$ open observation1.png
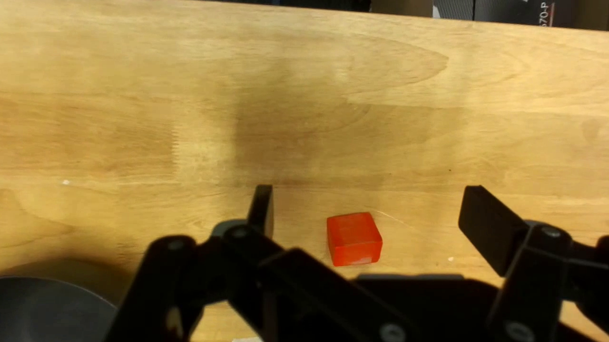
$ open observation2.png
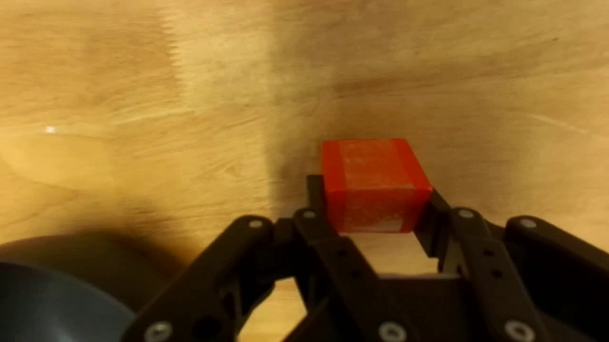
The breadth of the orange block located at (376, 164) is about 0.042 m.
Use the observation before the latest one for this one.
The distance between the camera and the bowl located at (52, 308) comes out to 0.302 m.
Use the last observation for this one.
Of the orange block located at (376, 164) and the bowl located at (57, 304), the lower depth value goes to the orange block.
